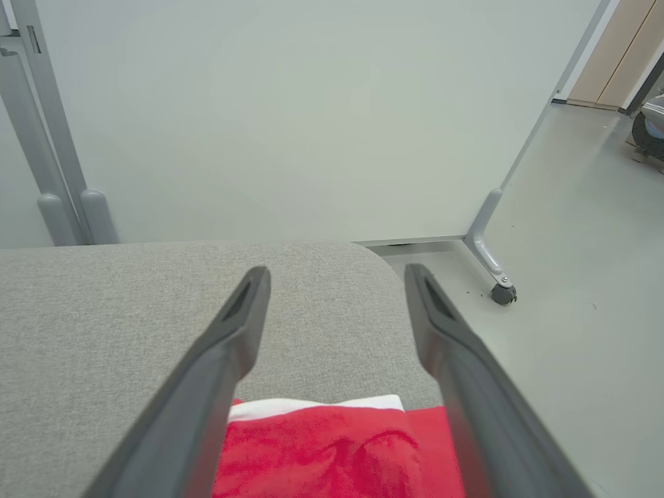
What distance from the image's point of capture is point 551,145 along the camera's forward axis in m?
1.96

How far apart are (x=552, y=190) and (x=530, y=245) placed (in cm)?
52.4

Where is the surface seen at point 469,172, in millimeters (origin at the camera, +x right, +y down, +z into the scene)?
(331, -180, 817)

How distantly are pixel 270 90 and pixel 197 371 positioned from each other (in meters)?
0.55

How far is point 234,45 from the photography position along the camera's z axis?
0.48 metres

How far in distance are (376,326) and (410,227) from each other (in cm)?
59.7

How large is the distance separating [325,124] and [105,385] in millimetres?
517

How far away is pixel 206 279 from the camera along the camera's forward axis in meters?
0.31

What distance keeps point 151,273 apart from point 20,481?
0.550ft

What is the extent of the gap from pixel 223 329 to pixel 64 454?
192 millimetres

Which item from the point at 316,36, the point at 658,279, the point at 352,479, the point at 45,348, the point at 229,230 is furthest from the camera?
the point at 658,279

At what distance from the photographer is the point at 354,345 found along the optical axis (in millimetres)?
292

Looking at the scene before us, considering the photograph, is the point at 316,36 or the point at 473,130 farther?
the point at 473,130

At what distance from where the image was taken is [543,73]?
0.69 m

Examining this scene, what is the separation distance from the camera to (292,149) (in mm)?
620

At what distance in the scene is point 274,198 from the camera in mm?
681

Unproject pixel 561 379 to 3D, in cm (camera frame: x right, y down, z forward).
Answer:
(50.4, 28.8, 74.1)

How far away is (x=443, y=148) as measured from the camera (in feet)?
2.42

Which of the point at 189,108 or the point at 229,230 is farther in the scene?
the point at 229,230

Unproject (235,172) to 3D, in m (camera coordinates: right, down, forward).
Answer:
(-0.174, -0.137, 0.613)

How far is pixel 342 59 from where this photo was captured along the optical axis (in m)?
0.54

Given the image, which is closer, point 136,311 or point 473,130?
point 136,311

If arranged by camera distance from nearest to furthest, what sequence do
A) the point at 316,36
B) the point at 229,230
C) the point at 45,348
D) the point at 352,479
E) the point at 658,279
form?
the point at 352,479 → the point at 45,348 → the point at 316,36 → the point at 229,230 → the point at 658,279
